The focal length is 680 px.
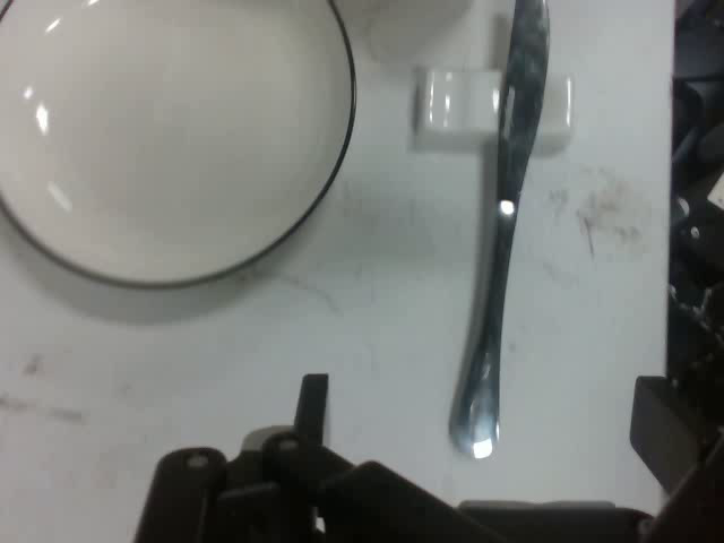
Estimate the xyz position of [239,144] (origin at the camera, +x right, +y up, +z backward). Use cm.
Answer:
(-6.1, 6.2, -33.6)

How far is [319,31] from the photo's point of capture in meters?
0.330

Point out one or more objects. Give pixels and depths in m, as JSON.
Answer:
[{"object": "knife handle", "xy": [485, 375], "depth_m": 0.324}, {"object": "white bowl", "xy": [158, 136], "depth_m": 0.337}]

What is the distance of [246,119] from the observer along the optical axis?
1.108ft

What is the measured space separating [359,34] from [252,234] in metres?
0.117

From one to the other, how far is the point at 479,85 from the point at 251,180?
11.9 cm

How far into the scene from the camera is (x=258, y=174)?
0.334 meters

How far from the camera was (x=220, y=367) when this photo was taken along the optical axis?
1.079 feet

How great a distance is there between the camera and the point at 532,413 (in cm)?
32.4

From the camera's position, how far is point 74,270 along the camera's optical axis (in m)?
0.314

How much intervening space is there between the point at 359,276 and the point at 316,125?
0.077 meters

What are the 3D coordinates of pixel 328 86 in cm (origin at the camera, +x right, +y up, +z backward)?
(-1.6, 8.9, -33.0)

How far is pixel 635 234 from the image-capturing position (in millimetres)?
333

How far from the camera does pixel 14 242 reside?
13.29 inches

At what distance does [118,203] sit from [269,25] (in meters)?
0.115
